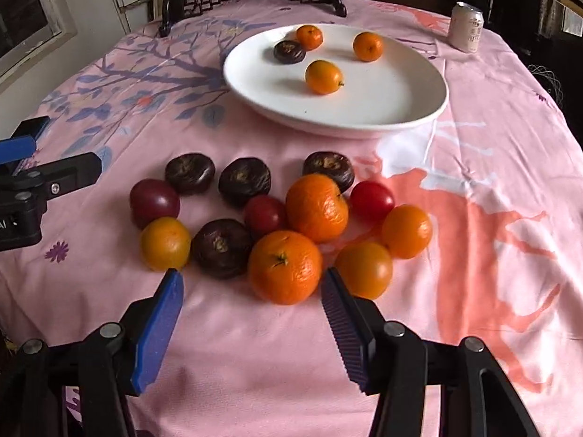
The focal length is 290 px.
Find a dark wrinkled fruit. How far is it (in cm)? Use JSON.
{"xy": [246, 179], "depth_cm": 21.5}
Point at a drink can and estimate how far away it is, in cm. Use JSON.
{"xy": [465, 30], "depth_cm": 34.6}
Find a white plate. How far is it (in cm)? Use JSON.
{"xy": [397, 92], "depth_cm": 29.0}
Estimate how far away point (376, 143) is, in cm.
24.9
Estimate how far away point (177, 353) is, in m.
0.155
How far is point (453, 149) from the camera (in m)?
0.234
